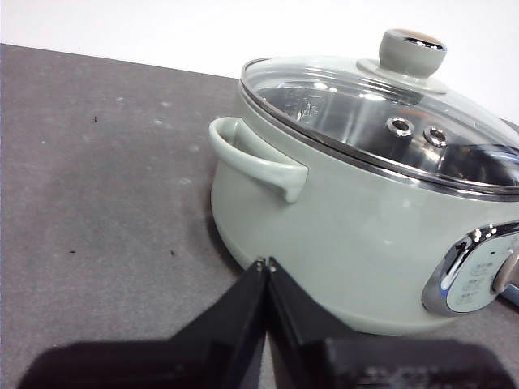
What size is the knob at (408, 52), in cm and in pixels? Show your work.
Physical size ≈ 4.4 cm
Endpoints: (381, 43), (440, 63)
Size in the image = sqrt((440 - 381)^2 + (63 - 43)^2) = 62 px
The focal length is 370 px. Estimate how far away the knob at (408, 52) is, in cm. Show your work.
Distance = focal length * physical size / size in the image = 370 * 4.4 / 62 = 26.3 cm
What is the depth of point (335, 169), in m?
0.208
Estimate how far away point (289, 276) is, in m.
0.112
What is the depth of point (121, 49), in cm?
69.5
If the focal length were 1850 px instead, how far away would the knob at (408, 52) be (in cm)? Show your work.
Distance = focal length * physical size / size in the image = 1850 * 4.4 / 62 = 131.3 cm
